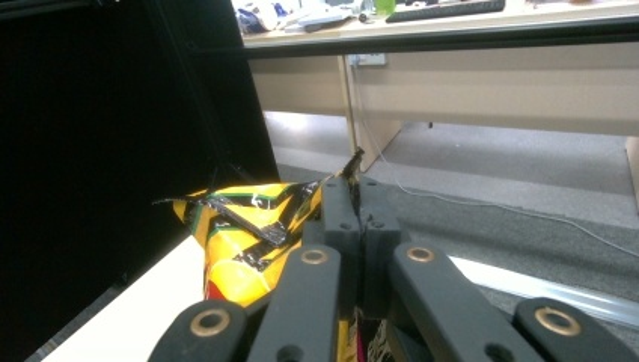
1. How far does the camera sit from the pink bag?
not in frame
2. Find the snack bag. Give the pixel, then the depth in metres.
column 246, row 245, 0.13 meters
